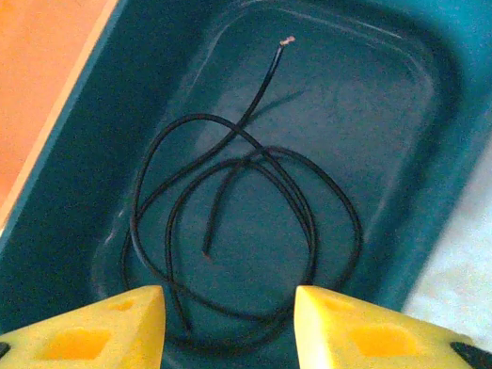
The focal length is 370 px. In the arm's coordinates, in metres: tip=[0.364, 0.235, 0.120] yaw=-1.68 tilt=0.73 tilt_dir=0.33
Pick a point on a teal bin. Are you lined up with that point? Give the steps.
Teal bin: at (391, 86)
Spot straight below the gripper: (300, 270)
Offset right in the picture ≈ 0.051 m
Offset up in the picture ≈ 0.093 m
Picture right, in the arm's axes = (cos(yaw), sin(yaw)) = (cos(-1.68), sin(-1.68)) = (-0.109, -0.994)
Picture up, in the arm's axes = (-sin(yaw), cos(yaw)) = (0.994, -0.109)
Move = offset right * picture right + offset up * picture up = 0.051 * (-0.109, -0.994) + 0.093 * (0.994, -0.109) = (0.087, -0.061) m
New position = tip + move = (0.364, 0.235) + (0.087, -0.061) = (0.451, 0.174) m
Distance to move = sqrt(0.087^2 + (-0.061)^2) = 0.106 m
Lined up (within 0.02 m)? 0.106 >= 0.02, so no
